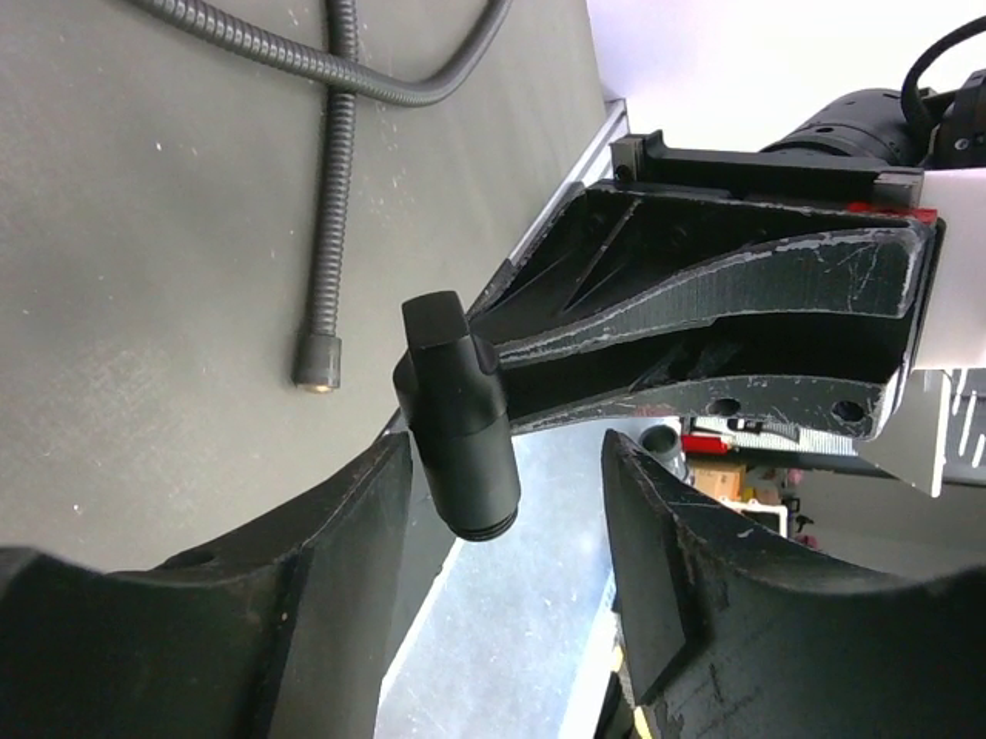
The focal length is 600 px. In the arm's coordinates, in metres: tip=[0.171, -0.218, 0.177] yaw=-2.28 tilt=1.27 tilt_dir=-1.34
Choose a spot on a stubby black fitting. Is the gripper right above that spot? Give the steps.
Stubby black fitting: pixel (447, 377)
Going straight down, the gripper lands at: (504, 447)
Error right in the picture ≈ -0.026 m
Error up in the picture ≈ 0.018 m
Picture right, in the arm's axes = (cos(yaw), sin(yaw)) = (cos(-2.28), sin(-2.28)) = (-0.651, -0.759)
Picture up, in the arm's axes = (-sin(yaw), cos(yaw)) = (0.759, -0.651)
Move = error right × picture right + error up × picture up = -0.026 × (-0.651, -0.759) + 0.018 × (0.759, -0.651) = (0.031, 0.008) m
Goal = tip + move = (0.171, -0.218) + (0.031, 0.008) = (0.202, -0.210) m
Distance to move = √(0.031² + 0.008²) = 0.032 m
Lined up (within 0.02 m)? 0.032 ≥ 0.02, so no
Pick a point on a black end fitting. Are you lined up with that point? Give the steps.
Black end fitting: pixel (319, 353)
Going straight down, the gripper lands at: (504, 447)
Error right in the picture ≈ 0.089 m (as if seen from straight overhead; perspective puts the point's pixel left of the landing spot)
Error up in the picture ≈ 0.029 m
Picture right, in the arm's axes = (cos(yaw), sin(yaw)) = (cos(-2.28), sin(-2.28)) = (-0.651, -0.759)
Picture up, in the arm's axes = (-sin(yaw), cos(yaw)) = (0.759, -0.651)
Move = error right × picture right + error up × picture up = 0.089 × (-0.651, -0.759) + 0.029 × (0.759, -0.651) = (-0.036, -0.086) m
Goal = tip + move = (0.171, -0.218) + (-0.036, -0.086) = (0.135, -0.304) m
Distance to move = √((-0.036)² + (-0.086)²) = 0.093 m
Lined up (within 0.02 m)? 0.093 ≥ 0.02, so no
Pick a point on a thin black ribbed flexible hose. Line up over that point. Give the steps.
Thin black ribbed flexible hose: pixel (347, 77)
Going straight down, the gripper lands at: (504, 447)
Error right in the picture ≈ 0.094 m (as if seen from straight overhead; perspective puts the point's pixel left of the landing spot)
Error up in the picture ≈ 0.169 m
Picture right, in the arm's axes = (cos(yaw), sin(yaw)) = (cos(-2.28), sin(-2.28)) = (-0.651, -0.759)
Picture up, in the arm's axes = (-sin(yaw), cos(yaw)) = (0.759, -0.651)
Move = error right × picture right + error up × picture up = 0.094 × (-0.651, -0.759) + 0.169 × (0.759, -0.651) = (0.067, -0.181) m
Goal = tip + move = (0.171, -0.218) + (0.067, -0.181) = (0.238, -0.399) m
Distance to move = √(0.067² + (-0.181)²) = 0.193 m
Lined up already (within 0.02 m)? 0.193 ≥ 0.02, so no
